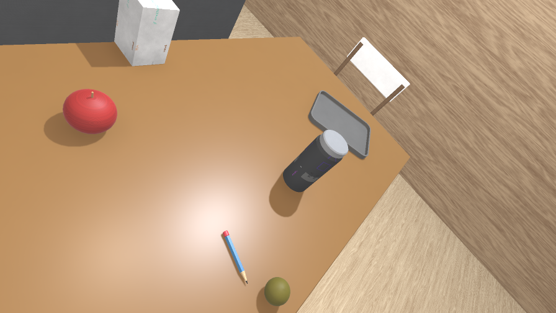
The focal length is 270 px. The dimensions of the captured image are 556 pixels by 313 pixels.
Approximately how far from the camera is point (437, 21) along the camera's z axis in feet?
7.018

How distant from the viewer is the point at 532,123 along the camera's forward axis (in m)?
2.021

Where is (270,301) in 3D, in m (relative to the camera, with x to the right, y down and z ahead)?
(-0.010, 0.212, 0.399)

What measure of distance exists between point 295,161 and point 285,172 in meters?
0.036

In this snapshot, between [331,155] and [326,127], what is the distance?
31.1 centimetres

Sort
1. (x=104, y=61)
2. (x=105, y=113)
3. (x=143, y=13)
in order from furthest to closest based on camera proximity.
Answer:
(x=104, y=61) → (x=143, y=13) → (x=105, y=113)

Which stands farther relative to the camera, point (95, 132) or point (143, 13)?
point (143, 13)

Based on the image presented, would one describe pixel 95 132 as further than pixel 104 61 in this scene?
No

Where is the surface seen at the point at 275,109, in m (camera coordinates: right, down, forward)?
(-0.007, -0.122, 0.711)

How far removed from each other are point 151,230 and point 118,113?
0.218 meters

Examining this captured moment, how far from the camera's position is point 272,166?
58.9 cm

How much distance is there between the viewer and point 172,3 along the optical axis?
508 mm

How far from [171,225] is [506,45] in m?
2.532

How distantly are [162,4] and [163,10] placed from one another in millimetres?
12

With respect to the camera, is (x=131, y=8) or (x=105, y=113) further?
(x=131, y=8)

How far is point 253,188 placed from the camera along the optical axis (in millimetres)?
529

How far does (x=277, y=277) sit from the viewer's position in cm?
41.7

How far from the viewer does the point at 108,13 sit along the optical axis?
83.3cm

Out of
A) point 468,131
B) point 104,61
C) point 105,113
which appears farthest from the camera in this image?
point 468,131

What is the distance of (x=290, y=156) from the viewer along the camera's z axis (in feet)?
2.087

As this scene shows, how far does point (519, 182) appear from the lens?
219.5 centimetres

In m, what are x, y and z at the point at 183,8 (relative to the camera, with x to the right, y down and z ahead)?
(-0.344, -0.541, 0.999)

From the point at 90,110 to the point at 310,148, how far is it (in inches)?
13.89
